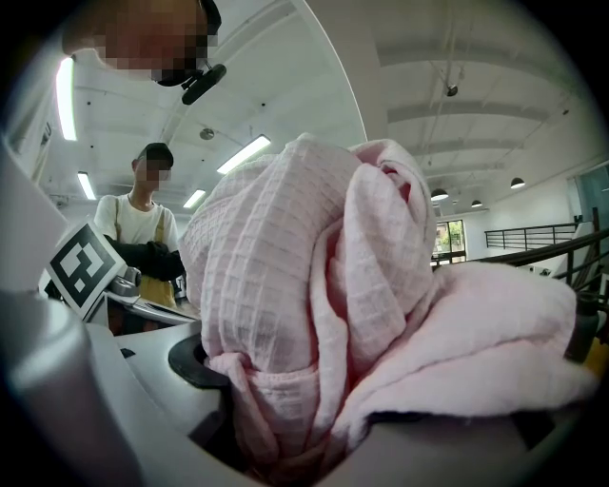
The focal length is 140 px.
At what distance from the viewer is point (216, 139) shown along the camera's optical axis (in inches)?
84.77

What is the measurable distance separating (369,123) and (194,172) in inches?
157.47

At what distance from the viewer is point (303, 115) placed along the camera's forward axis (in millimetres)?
2025

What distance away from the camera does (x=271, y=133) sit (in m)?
2.337

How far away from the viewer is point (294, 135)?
99.49 inches

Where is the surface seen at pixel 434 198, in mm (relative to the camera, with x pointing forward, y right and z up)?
(3004, 3473, 1278)

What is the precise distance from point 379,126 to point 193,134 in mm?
2953

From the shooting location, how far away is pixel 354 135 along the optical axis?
8.904 feet

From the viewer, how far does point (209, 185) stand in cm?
370.1

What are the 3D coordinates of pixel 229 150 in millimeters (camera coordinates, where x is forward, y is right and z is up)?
(2593, -1661, 2078)

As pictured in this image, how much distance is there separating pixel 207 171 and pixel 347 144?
361.6 cm

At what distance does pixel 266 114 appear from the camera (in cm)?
188.0

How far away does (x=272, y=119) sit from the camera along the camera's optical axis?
78.66 inches

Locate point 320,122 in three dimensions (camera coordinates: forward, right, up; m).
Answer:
(2.256, 0.278, 2.377)

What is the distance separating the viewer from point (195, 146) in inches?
82.53
